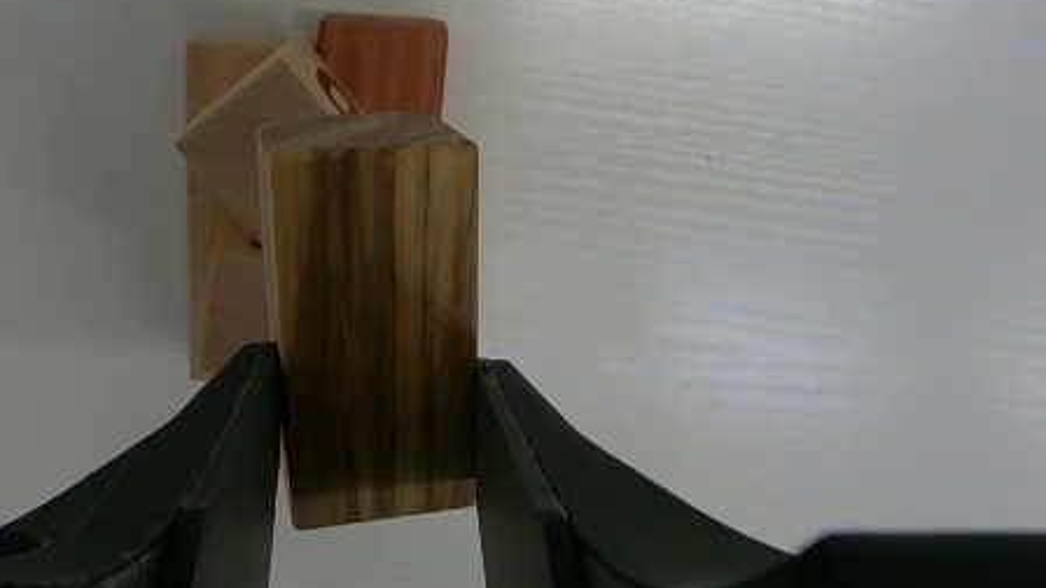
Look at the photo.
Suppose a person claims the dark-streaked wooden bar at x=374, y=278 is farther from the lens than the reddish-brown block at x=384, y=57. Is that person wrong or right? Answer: Wrong.
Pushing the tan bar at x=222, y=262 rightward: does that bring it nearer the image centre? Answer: Yes.
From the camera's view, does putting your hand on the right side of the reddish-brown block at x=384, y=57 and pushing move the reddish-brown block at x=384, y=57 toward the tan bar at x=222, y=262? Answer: Yes.
